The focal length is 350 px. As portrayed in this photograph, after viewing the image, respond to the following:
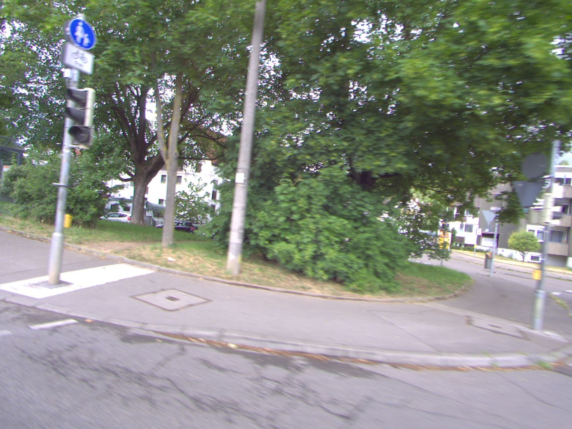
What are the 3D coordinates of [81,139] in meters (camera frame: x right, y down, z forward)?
(-3.09, -1.08, 5.39)

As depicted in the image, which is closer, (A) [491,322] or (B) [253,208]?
(A) [491,322]

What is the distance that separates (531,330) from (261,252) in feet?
23.2

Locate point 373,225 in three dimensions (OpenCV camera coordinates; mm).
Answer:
(2126, 246, 8584)

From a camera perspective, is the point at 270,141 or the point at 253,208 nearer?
the point at 270,141

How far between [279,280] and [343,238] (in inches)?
71.9

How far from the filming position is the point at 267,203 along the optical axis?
9772mm

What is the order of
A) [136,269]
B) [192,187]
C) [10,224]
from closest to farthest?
[136,269] → [10,224] → [192,187]

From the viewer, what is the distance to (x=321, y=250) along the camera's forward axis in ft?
26.5

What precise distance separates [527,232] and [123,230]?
36204mm

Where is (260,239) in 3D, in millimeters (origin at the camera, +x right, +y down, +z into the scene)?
(-623, 582, 8556)

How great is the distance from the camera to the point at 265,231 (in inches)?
355

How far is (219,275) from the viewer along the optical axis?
7.66 m

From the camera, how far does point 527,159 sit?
813 centimetres

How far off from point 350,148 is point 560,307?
8.68m

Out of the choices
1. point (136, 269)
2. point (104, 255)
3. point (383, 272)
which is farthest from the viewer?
point (383, 272)

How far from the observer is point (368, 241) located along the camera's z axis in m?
8.30

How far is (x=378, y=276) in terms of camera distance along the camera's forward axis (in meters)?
8.74

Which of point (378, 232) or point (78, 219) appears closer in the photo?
point (378, 232)

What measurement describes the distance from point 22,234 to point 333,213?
328 inches

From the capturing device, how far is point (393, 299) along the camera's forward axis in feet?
25.5

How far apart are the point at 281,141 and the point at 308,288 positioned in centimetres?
348

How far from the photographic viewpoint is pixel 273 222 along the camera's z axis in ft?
29.5
